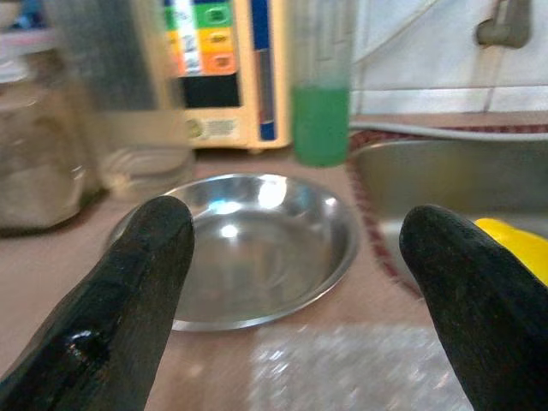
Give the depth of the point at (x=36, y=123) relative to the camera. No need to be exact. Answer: 25 cm
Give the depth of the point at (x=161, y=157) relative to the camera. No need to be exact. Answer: 32 cm
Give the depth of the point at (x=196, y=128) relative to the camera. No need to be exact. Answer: 36 cm
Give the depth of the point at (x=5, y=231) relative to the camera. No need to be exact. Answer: 28 cm
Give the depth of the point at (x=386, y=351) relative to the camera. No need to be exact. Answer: 16 cm
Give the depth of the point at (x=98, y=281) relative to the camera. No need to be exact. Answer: 6 cm
